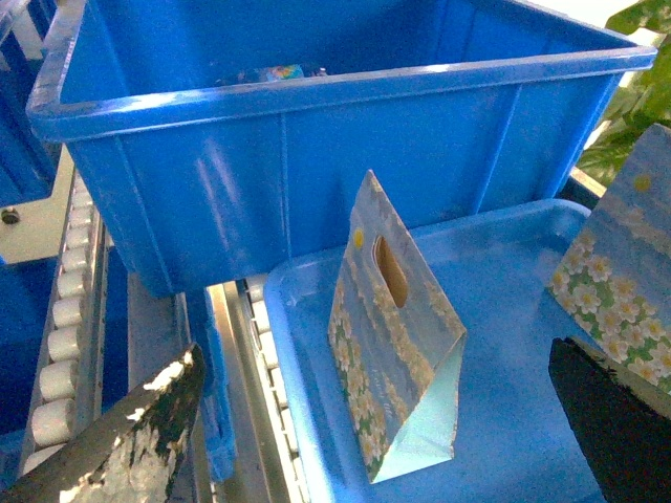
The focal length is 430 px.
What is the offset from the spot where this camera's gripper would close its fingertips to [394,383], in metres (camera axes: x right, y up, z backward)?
(0.016, -0.040, -0.114)

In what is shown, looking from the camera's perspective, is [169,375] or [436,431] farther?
[436,431]

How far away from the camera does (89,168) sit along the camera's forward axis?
245mm

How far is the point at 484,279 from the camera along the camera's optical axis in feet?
1.300

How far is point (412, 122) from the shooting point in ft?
1.012

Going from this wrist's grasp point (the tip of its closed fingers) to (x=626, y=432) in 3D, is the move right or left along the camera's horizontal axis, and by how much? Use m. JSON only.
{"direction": "right", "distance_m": 0.044}

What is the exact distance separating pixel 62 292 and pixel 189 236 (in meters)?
0.179

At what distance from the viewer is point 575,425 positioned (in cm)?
9.2

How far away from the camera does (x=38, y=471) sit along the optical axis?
6.1 cm

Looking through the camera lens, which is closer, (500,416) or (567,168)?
(500,416)

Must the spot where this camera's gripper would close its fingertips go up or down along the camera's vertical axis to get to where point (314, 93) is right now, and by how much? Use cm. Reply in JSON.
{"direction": "up", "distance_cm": 12.6}

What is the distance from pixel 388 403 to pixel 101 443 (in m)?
0.177

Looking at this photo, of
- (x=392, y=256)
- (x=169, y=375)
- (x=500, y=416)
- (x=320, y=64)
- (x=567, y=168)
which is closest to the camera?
(x=169, y=375)

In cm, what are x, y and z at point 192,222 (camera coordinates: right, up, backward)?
(-10.9, 2.6, -29.9)

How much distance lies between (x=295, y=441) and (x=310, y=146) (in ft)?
0.643

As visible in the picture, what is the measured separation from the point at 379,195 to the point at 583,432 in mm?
159

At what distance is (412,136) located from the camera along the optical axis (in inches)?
12.52

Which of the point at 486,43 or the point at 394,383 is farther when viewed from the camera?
the point at 486,43

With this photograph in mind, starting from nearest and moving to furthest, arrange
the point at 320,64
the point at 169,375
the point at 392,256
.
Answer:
the point at 169,375, the point at 392,256, the point at 320,64

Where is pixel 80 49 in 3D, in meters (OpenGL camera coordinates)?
(-0.202, 0.160, -0.319)

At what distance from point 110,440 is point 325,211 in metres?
0.279

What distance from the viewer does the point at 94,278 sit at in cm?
41.2

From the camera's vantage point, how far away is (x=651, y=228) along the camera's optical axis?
0.278 m

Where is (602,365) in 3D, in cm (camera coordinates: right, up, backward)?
(5.3, -2.2, -8.6)

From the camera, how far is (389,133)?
12.11 inches

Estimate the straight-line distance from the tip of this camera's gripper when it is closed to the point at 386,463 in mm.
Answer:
170

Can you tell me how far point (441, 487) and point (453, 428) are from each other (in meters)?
0.062
